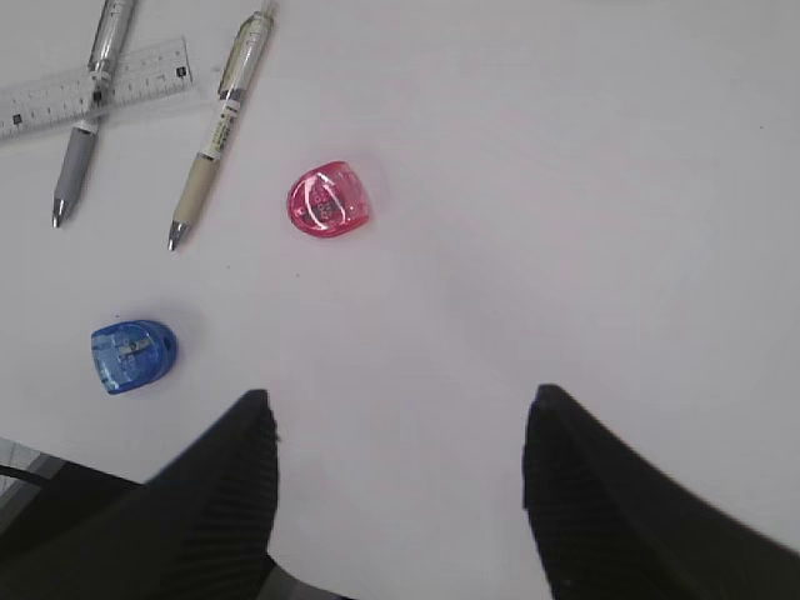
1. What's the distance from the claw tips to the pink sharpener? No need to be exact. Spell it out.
twenty-two centimetres
